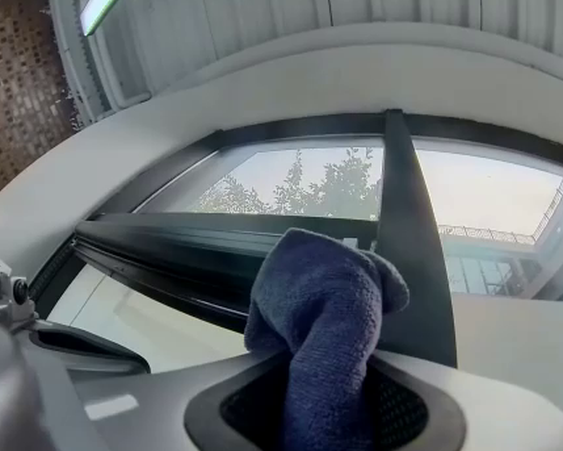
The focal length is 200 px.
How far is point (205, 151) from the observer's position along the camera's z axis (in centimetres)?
109.3

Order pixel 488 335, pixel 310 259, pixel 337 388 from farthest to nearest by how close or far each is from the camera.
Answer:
1. pixel 488 335
2. pixel 310 259
3. pixel 337 388

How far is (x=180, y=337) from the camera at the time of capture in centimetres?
25.0

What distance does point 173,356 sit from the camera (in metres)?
0.227

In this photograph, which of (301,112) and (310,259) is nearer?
(310,259)

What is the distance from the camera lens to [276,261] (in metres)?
0.113

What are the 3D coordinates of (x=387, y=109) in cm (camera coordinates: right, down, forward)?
(42.9, -51.8, 72.8)

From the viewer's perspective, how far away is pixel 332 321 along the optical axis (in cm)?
7.6

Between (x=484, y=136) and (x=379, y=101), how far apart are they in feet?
1.597

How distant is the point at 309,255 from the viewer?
0.337 feet

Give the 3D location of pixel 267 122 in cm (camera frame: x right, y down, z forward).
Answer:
(-8.9, -53.1, 101.2)

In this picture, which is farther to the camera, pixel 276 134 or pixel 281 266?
pixel 276 134

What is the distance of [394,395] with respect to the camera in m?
0.051

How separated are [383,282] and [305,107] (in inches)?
38.93

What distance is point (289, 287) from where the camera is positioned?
98mm

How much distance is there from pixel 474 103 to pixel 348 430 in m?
1.069

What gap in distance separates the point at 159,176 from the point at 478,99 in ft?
4.602

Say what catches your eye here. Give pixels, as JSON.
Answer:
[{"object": "post", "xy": [414, 250]}]
